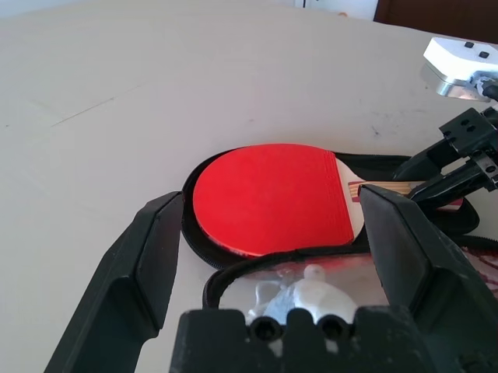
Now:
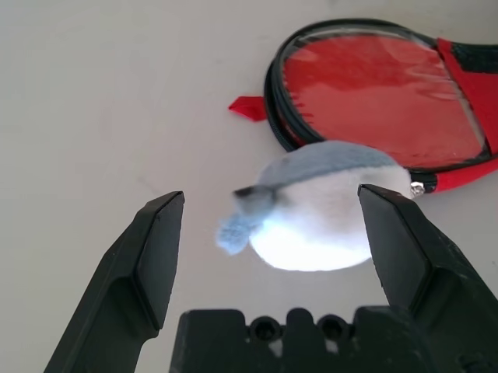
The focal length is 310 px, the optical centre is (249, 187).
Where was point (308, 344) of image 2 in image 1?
on the gripper
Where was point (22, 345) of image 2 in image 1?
out of view
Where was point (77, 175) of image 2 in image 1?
hidden
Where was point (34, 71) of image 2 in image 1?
[132, 188]
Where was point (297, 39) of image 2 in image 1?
hidden
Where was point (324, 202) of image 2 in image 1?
hidden
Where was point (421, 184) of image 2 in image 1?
hidden
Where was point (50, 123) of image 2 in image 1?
hidden
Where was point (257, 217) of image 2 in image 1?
hidden
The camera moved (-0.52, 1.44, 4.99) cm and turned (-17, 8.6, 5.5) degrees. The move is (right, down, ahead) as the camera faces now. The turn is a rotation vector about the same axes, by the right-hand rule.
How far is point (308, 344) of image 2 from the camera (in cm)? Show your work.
Same point in image 1: it moves with the camera, so can't triangulate
Estimated depth ~ 5.7 cm
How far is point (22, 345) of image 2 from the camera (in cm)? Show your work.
Same point in image 1: out of view, so can't triangulate
Estimated depth ~ 15.0 cm
